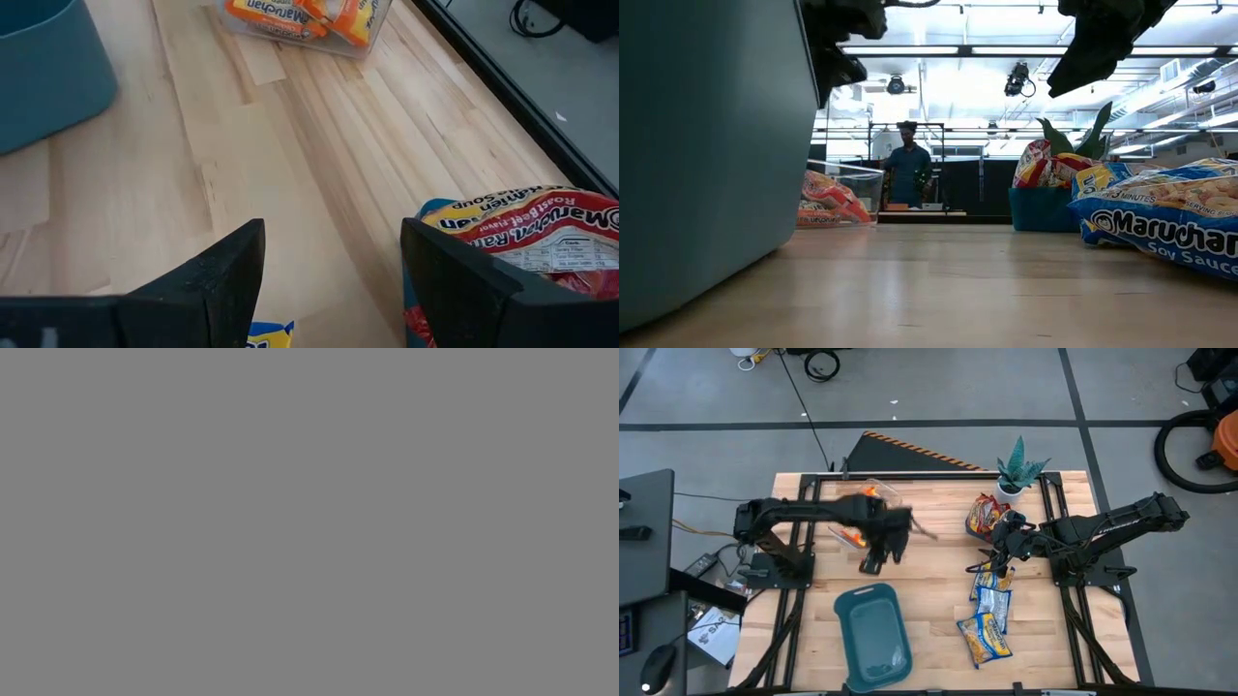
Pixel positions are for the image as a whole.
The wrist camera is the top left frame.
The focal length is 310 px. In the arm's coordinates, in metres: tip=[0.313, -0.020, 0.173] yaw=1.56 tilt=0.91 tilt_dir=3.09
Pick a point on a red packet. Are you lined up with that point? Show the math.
Red packet: pixel (542, 232)
Going straight down, the gripper lands at: (309, 309)
Gap right in the picture: about 0.130 m
Gap up in the picture: about 0.026 m
Picture right, in the arm's axes = (cos(yaw), sin(yaw)) = (cos(1.56), sin(1.56)) = (0.011, 1.000)
Picture up, in the arm's axes = (-sin(yaw), cos(yaw)) = (-1.000, 0.011)
Move = gap right * picture right + gap up * picture up = 0.130 * (0.011, 1.000) + 0.026 * (-1.000, 0.011) = (-0.025, 0.130) m
New position = tip + move = (0.313, -0.020) + (-0.025, 0.130) = (0.288, 0.110) m
Distance to move = sqrt((-0.025)^2 + 0.130^2) = 0.132 m
Lined up (within 0.02 m)? 0.132 >= 0.02, so no
